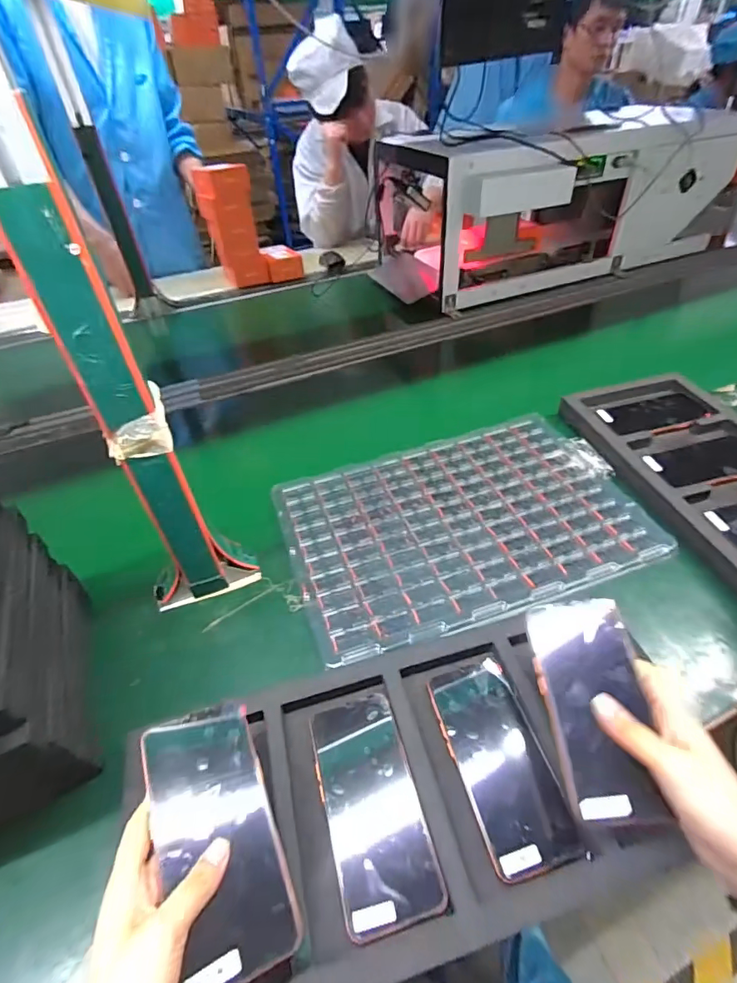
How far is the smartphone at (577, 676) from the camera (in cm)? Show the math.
Edges: (571, 602), (629, 826)
True size parallel to the image plane ~ 18.4 cm
Size in the image = sqrt((629 - 571)**2 + (826 - 602)**2) = 231 px
Focal length ~ 470 px
Distance = focal length * true size / size in the image = 470 * 18.4 / 231 = 37.4 cm
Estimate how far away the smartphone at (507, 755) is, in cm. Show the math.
Edges: (463, 665), (546, 872)
True size parallel to the image plane ~ 19.4 cm
Size in the image = sqrt((546 - 463)**2 + (872 - 665)**2) = 223 px
Distance = focal length * true size / size in the image = 470 * 19.4 / 223 = 40.9 cm
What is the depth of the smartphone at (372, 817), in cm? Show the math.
Edges: (334, 705), (403, 929)
True size parallel to the image plane ~ 19.4 cm
Size in the image = sqrt((403 - 334)**2 + (929 - 705)**2) = 234 px
Distance = focal length * true size / size in the image = 470 * 19.4 / 234 = 39.0 cm
